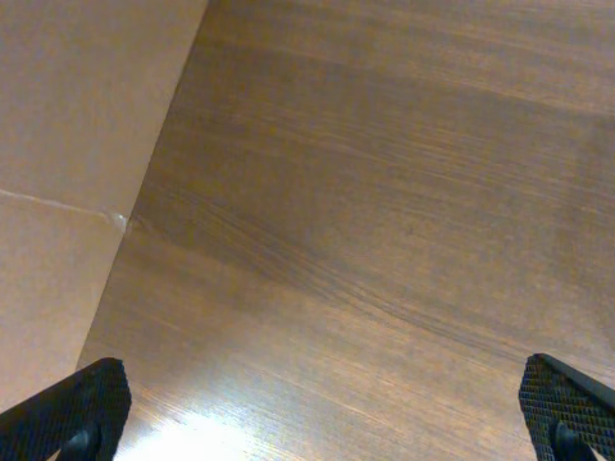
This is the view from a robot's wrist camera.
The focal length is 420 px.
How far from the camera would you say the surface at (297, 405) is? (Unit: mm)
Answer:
about 464 millimeters
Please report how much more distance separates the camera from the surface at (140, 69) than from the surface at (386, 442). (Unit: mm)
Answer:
about 93 millimeters
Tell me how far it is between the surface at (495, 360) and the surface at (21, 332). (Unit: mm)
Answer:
about 521 millimeters
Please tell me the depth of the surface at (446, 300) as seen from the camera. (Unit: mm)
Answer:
about 433 millimeters
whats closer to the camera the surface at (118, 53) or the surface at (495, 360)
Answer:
the surface at (495, 360)
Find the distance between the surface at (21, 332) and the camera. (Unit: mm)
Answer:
about 485 millimeters
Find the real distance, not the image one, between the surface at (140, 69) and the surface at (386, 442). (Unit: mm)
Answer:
about 520 millimeters
